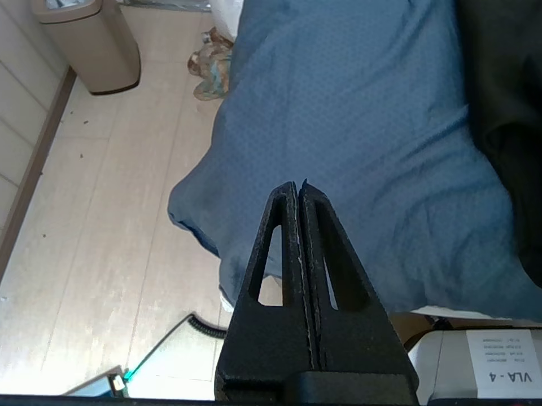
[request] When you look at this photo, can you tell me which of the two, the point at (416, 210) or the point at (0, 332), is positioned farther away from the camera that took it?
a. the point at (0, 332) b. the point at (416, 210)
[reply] a
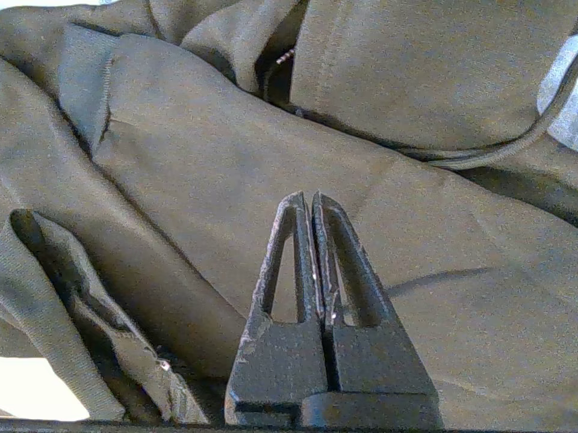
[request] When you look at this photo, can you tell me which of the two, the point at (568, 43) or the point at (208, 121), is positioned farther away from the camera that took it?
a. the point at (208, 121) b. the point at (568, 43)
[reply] a
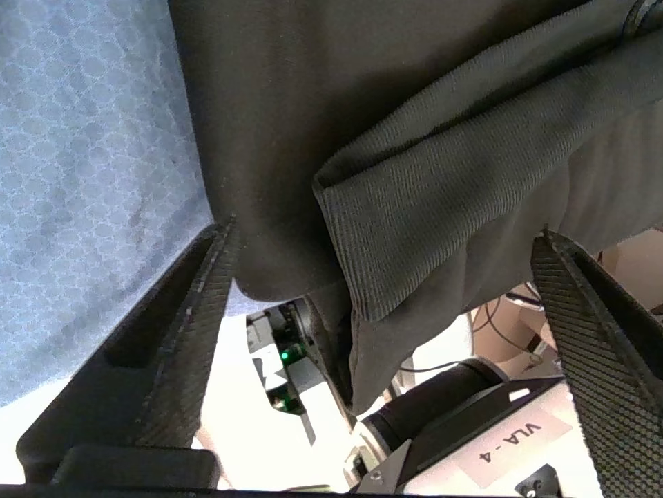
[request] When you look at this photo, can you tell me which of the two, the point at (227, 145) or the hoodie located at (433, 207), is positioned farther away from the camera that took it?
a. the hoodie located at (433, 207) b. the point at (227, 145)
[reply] a
